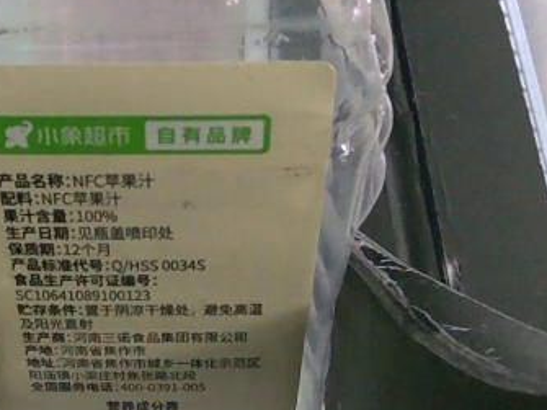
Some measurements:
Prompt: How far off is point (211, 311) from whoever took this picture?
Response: 10.4 cm.

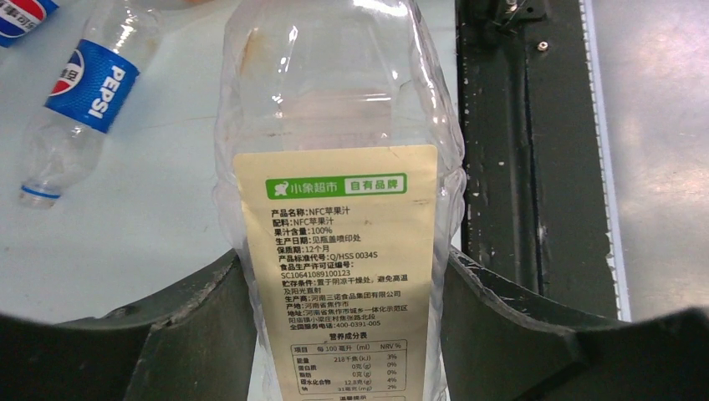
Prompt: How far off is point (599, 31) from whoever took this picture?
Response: 35.7 cm.

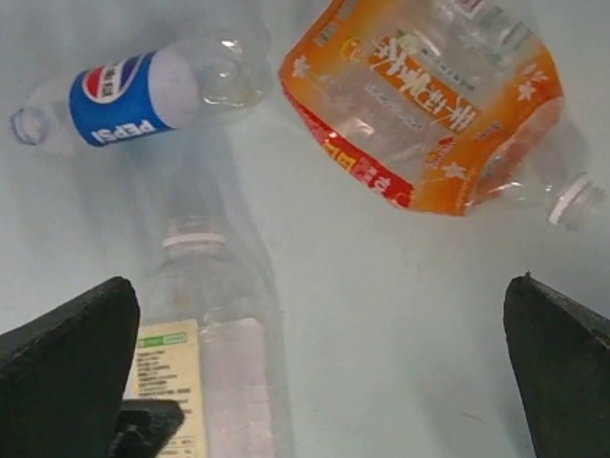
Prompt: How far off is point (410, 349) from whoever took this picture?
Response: 38.0 cm.

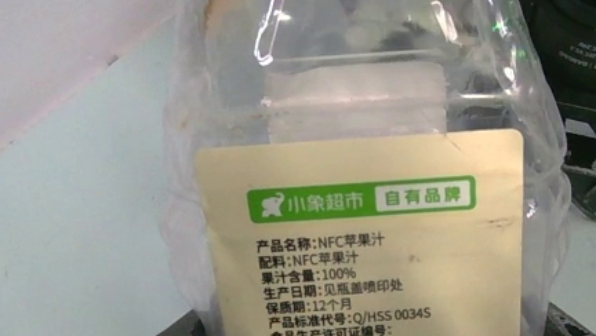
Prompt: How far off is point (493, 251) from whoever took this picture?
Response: 9.1 cm.

